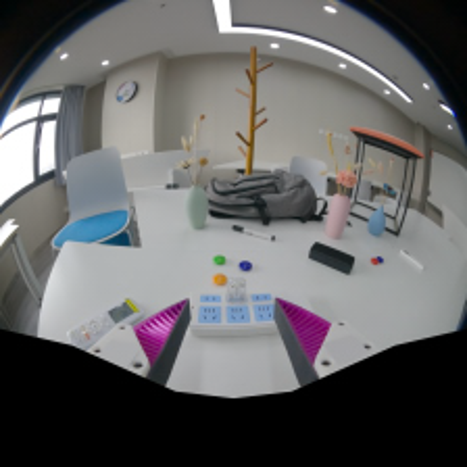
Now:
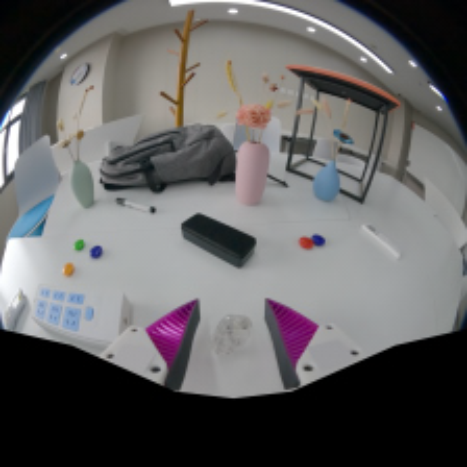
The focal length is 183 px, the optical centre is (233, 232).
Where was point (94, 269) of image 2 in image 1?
[252, 279]
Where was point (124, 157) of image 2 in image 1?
[235, 191]
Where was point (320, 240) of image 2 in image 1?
[381, 260]
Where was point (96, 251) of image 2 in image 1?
[244, 265]
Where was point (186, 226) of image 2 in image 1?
[315, 250]
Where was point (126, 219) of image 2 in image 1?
[254, 243]
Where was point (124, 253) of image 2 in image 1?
[270, 267]
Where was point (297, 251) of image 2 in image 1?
[371, 266]
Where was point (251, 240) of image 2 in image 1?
[351, 258]
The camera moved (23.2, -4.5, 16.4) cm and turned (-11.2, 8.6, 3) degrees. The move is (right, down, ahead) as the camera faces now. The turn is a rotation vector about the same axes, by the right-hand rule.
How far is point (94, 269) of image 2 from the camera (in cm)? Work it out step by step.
Match in image 1: (252, 279)
Lens distortion: too large to triangulate
Depth by eye ≈ 25.3 cm
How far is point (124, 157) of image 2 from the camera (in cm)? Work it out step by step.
Match in image 1: (235, 191)
Lens distortion: too large to triangulate
Depth by eye ≈ 44.4 cm
